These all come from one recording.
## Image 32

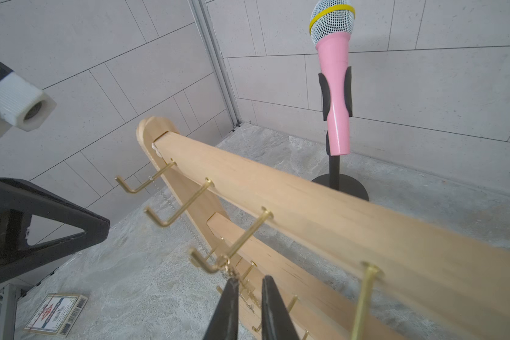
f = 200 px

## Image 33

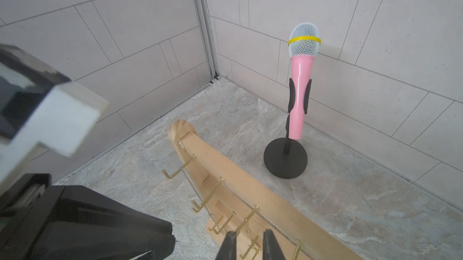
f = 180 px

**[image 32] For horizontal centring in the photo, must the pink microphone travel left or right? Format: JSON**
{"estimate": "left"}

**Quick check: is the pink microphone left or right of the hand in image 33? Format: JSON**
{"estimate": "right"}

